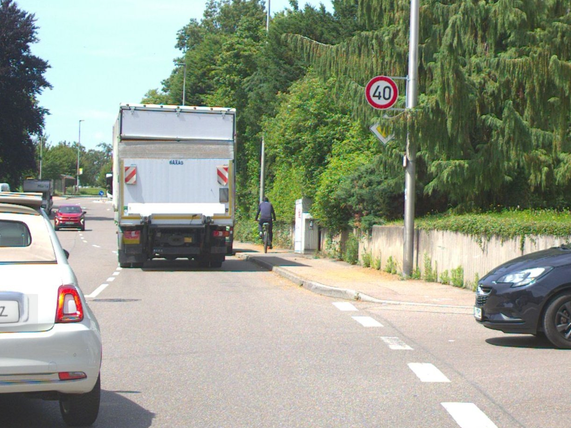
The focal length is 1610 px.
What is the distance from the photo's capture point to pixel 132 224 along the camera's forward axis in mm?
35188

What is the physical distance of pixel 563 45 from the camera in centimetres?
2943

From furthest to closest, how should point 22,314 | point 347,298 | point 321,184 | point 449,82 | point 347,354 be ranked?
point 321,184
point 449,82
point 347,298
point 347,354
point 22,314

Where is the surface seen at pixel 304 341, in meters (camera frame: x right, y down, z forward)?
(0.20, 1.38, 17.50)

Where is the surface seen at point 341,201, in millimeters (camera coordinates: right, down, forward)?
(1355, -290, 38568)

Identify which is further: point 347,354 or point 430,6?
point 430,6

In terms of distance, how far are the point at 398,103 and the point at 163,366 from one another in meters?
14.4

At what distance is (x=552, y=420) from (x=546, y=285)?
5421mm

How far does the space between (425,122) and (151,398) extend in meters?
16.4

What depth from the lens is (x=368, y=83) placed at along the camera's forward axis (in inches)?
1315

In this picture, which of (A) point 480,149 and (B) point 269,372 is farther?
(A) point 480,149

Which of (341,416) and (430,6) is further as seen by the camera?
(430,6)

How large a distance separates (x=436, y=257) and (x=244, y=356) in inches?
496

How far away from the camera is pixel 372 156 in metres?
38.5

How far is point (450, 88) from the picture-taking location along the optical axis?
106 ft

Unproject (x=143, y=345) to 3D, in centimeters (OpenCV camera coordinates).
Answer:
(-148, 136, 1674)

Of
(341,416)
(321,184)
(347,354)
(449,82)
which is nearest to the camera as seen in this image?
(341,416)

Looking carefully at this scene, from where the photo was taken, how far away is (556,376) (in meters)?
14.0

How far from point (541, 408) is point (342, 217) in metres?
29.5

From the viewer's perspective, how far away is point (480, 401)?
479 inches

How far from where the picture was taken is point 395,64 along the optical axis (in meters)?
33.0

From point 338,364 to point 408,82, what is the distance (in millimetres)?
14088

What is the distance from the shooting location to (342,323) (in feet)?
65.2
